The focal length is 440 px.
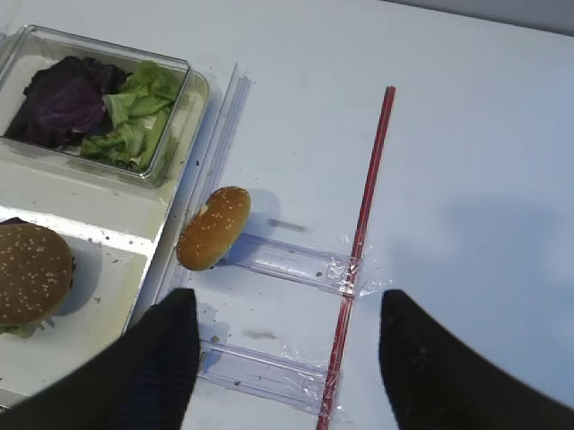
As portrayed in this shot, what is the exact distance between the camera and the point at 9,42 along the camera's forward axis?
505mm

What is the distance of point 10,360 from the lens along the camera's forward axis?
41.1cm

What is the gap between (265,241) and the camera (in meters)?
0.451

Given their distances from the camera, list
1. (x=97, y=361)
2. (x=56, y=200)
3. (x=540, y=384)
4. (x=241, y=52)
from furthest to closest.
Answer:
1. (x=241, y=52)
2. (x=56, y=200)
3. (x=540, y=384)
4. (x=97, y=361)

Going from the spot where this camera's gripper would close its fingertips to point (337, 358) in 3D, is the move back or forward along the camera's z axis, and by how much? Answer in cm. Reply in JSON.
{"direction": "forward", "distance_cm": 29.5}

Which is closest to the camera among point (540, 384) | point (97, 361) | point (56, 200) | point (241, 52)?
point (97, 361)

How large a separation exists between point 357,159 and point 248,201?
152 millimetres

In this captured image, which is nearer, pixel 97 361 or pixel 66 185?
pixel 97 361

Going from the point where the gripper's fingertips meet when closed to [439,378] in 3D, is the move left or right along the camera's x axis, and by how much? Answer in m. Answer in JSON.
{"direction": "right", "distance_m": 0.026}

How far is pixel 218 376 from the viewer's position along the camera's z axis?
409mm

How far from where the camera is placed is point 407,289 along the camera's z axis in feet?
1.429

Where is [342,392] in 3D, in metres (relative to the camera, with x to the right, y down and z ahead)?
(0.049, 0.176, 0.405)

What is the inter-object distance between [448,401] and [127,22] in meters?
0.576

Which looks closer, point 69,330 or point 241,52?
point 69,330

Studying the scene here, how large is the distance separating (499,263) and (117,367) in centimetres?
43.9

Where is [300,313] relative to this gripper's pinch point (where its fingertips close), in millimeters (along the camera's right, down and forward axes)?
(11, 77, 308)

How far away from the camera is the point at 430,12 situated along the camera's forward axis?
0.547 metres

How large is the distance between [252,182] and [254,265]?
0.298ft

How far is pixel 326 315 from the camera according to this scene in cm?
42.7

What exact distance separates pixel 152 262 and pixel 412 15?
42.4 centimetres

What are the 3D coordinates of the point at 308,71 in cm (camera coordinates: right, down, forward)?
(2.2, -15.4, 51.9)

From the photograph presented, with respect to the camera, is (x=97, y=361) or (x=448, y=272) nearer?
(x=97, y=361)

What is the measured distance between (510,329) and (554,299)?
55 mm

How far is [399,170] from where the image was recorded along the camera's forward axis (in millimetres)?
478

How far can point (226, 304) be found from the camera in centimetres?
43.1

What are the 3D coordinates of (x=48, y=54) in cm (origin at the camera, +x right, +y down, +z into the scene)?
(-28.0, -17.2, 51.5)

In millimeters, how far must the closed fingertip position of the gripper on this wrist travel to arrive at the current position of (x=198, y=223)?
275
